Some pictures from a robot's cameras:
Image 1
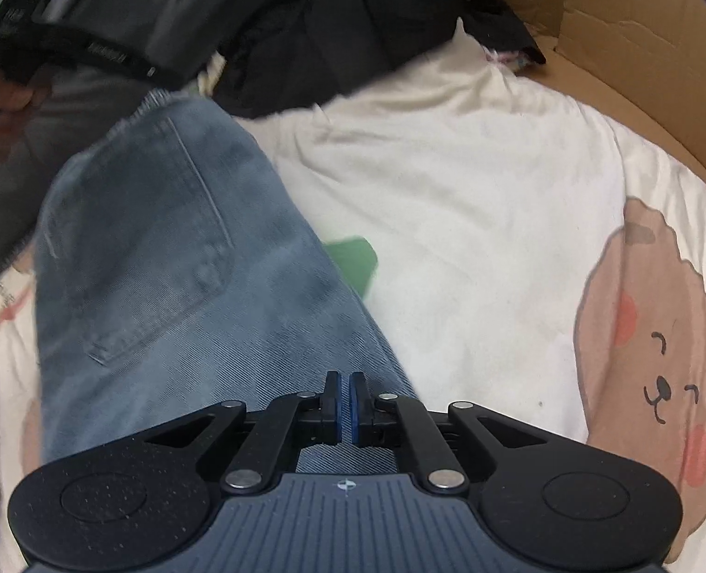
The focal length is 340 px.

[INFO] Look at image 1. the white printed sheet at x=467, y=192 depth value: 21.6 cm.
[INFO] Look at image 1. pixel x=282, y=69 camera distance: 30.8 cm.
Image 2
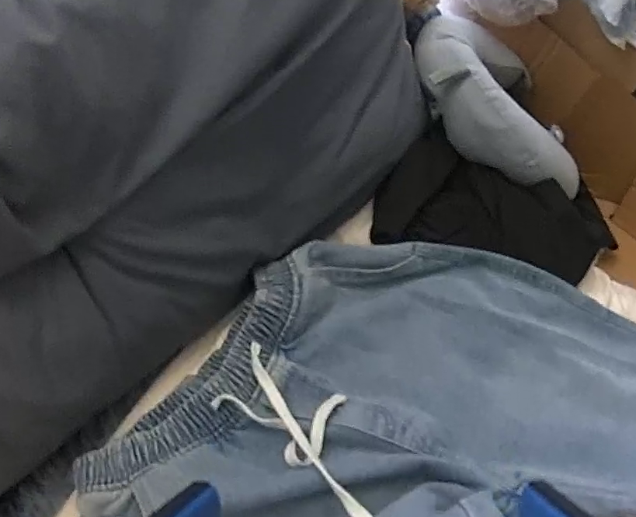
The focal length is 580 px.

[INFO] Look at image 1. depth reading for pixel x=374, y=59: 27.5 cm.
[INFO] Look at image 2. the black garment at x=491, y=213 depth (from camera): 63.0 cm.
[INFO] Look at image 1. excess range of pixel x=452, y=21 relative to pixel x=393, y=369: 8.7 cm.
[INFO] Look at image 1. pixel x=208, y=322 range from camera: 18.6 cm.
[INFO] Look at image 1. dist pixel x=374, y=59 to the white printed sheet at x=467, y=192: 17.4 cm.
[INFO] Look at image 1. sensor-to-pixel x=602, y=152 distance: 21.1 cm.
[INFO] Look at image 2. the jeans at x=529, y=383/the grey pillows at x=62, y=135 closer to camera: The grey pillows.
